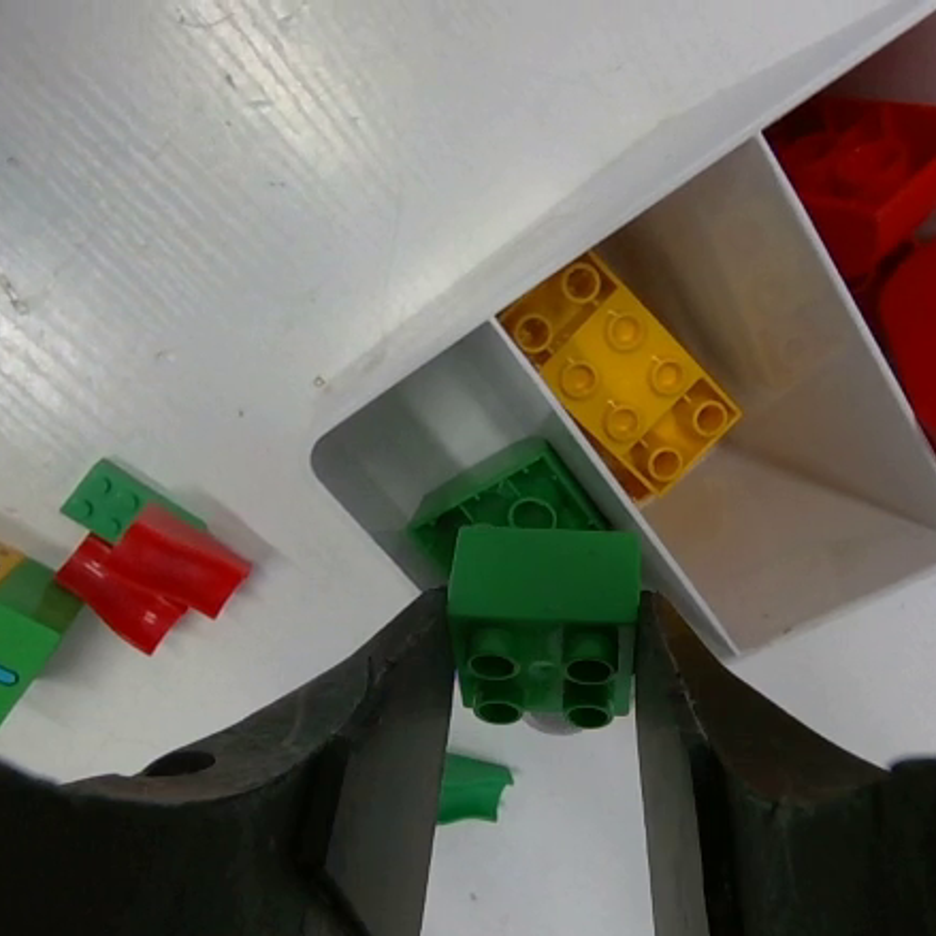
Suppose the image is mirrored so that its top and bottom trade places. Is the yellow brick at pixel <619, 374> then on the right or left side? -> Right.
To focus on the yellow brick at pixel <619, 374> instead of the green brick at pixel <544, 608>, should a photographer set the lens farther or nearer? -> Farther.
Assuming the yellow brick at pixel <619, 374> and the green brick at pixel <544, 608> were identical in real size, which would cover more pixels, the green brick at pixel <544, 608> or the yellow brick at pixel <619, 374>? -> The green brick.
